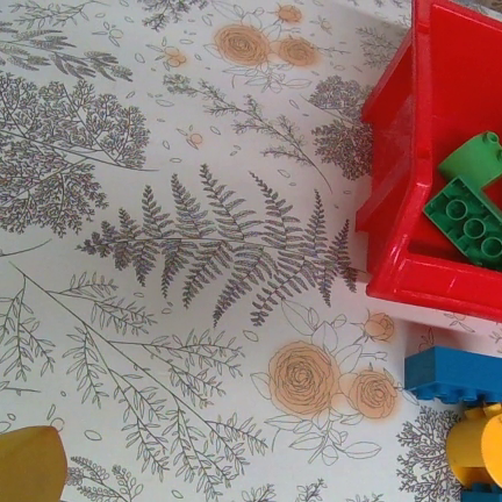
Query: Suppose the blue lego at (447, 374) was the goal and the gripper had been traveling to the right as the camera sees it. Has it stopped short or overshot?
A. overshot B. stopped short
Result: B. stopped short
Query: If you faced the camera, which of your ears, right or left, would be farther from the bright red three-part plastic tray at (468, 74)?
A. right B. left
Result: A. right
